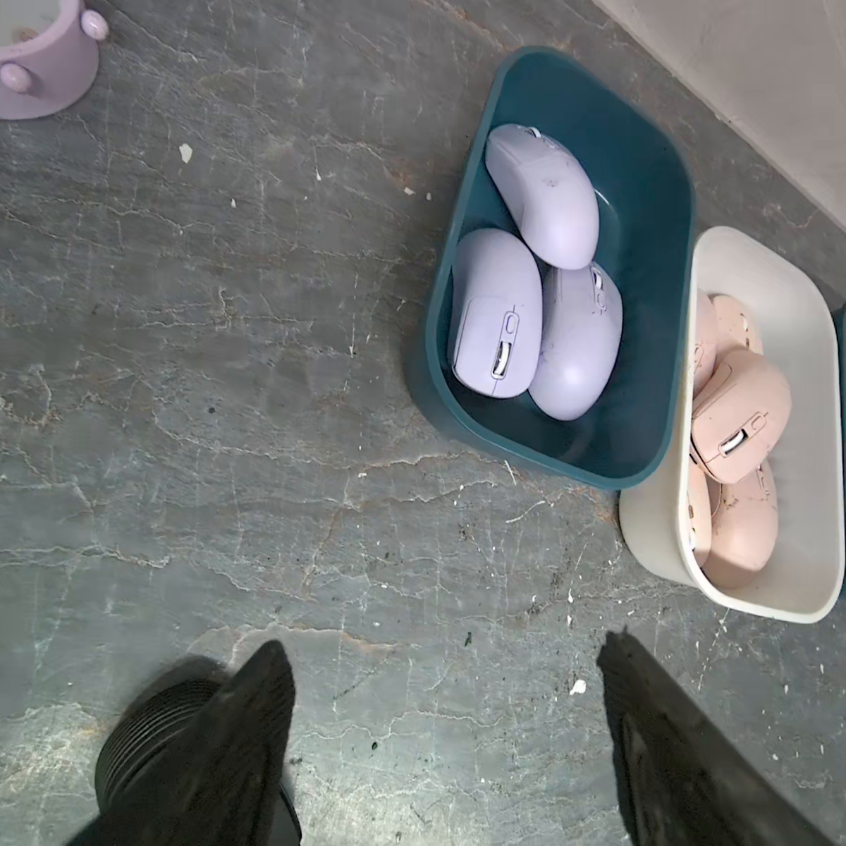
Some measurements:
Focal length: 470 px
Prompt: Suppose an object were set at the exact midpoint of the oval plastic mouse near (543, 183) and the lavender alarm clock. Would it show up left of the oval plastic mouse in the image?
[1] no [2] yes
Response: [2]

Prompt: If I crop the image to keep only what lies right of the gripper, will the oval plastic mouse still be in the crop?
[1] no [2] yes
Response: [2]

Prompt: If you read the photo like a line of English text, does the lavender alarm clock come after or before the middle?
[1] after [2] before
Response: [2]

